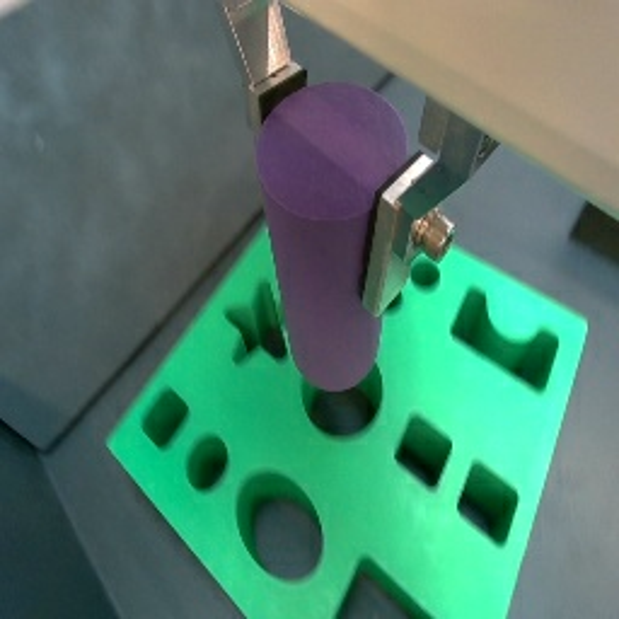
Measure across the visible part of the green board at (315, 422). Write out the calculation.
Real span ≈ 25.1 cm
Edges: (153, 376), (543, 487)
Span in pixels = √((543 − 153)² + (487 − 376)²) = 405 px
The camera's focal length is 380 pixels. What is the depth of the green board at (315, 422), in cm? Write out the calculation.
Depth = focal length × real span ÷ span in pixels = 380 × 25.1 ÷ 405 = 23.6 cm
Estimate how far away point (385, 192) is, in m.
0.108
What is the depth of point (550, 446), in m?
0.221
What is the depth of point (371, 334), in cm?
16.6
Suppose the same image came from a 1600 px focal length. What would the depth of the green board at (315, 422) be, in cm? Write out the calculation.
Depth = focal length × real span ÷ span in pixels = 1600 × 25.1 ÷ 405 = 99.2 cm
